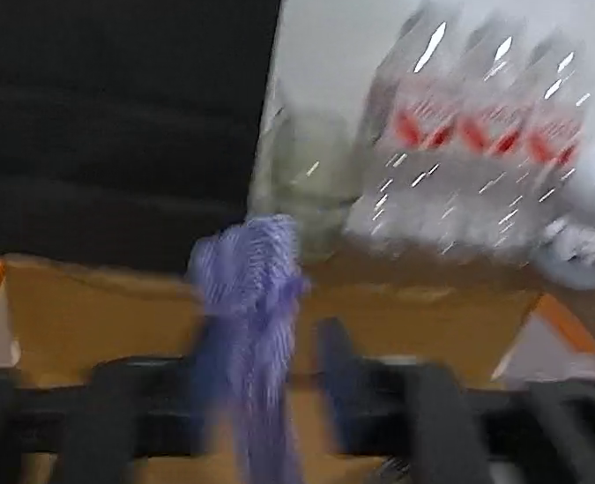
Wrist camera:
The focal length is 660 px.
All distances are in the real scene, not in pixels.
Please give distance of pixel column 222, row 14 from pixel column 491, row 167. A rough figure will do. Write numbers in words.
Twenty-seven centimetres
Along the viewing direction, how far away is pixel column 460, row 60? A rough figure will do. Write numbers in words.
Fifty-two centimetres
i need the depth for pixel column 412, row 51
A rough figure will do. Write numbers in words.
Fifty-one centimetres
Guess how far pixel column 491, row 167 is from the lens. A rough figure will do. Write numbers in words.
Fifty-four centimetres
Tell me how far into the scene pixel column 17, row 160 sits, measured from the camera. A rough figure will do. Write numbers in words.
Forty-one centimetres
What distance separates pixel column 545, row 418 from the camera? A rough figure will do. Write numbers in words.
Nine centimetres
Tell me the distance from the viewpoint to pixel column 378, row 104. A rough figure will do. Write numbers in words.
Fifty-three centimetres
